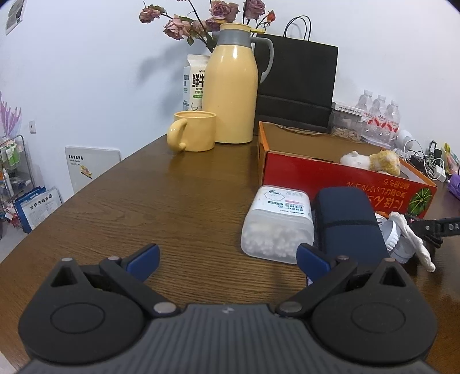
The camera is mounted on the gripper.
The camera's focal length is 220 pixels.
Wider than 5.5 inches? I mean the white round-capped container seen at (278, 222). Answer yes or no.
No
